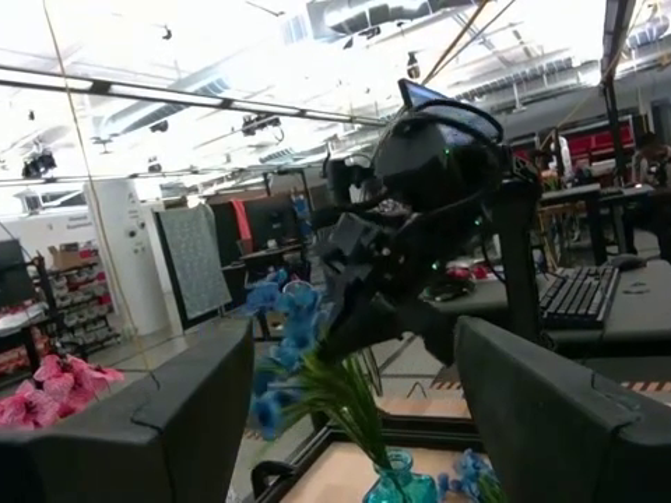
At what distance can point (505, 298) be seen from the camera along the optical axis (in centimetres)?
101.4

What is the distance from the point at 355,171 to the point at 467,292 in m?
0.414

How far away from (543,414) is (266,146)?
561.7 centimetres

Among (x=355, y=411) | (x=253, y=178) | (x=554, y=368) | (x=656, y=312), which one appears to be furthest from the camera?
(x=253, y=178)

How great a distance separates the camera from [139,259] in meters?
5.545

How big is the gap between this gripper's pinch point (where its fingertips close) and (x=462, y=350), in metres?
0.024

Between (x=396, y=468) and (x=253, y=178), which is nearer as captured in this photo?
(x=396, y=468)

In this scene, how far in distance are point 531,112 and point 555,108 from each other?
243 millimetres

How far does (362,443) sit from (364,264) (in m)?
0.224

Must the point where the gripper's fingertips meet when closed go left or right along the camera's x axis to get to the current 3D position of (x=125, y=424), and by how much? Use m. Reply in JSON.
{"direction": "left", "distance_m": 0.033}

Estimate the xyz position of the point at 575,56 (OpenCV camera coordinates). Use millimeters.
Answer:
(2496, -2036, 4817)

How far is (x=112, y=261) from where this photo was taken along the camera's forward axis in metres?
5.344

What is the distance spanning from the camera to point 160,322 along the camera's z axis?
5627 millimetres

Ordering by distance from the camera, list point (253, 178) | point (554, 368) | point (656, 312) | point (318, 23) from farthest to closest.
point (253, 178), point (318, 23), point (656, 312), point (554, 368)

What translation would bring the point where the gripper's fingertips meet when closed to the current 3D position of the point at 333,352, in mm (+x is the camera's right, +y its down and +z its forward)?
(-8, 75, 317)

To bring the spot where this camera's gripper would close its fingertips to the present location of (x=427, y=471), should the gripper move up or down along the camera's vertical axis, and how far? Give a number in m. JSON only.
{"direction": "down", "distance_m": 0.312}

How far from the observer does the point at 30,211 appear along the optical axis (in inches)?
196.39

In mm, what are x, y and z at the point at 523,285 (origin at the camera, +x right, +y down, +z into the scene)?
(270, 49, 663)

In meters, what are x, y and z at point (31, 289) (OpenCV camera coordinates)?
(-2.059, 0.260, 2.949)

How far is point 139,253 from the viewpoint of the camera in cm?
554.6

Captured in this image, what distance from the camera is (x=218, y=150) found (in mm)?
5464

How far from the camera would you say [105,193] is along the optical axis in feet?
17.554

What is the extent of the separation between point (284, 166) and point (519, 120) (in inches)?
105.64

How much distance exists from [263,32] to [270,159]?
5.871ft

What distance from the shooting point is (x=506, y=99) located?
5001 mm

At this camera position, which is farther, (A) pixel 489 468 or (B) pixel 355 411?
(A) pixel 489 468

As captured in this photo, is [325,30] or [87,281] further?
[87,281]
